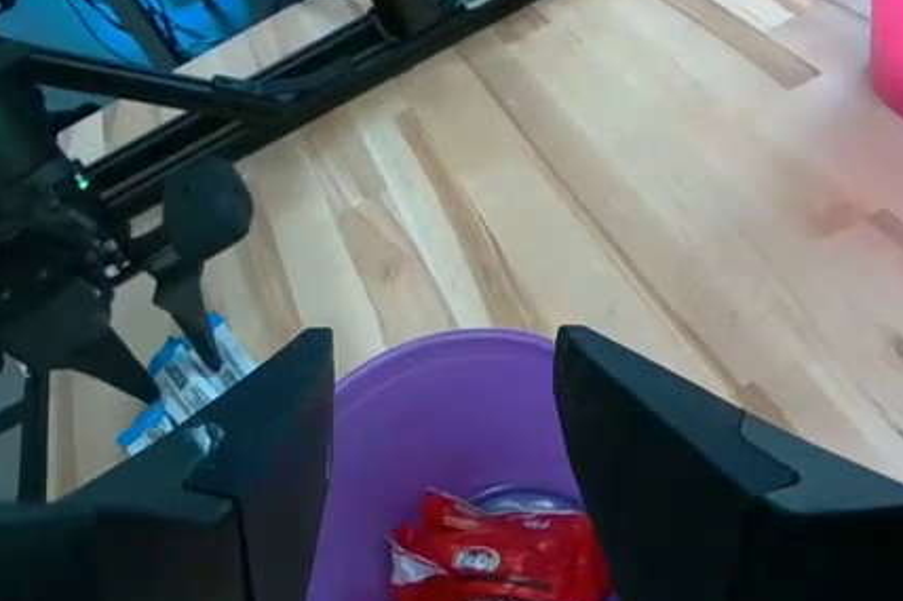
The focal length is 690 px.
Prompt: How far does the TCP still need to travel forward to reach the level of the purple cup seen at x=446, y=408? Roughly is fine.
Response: 133 millimetres or so.

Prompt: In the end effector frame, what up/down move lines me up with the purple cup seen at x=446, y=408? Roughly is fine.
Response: Moving 97 millimetres down aligns it.

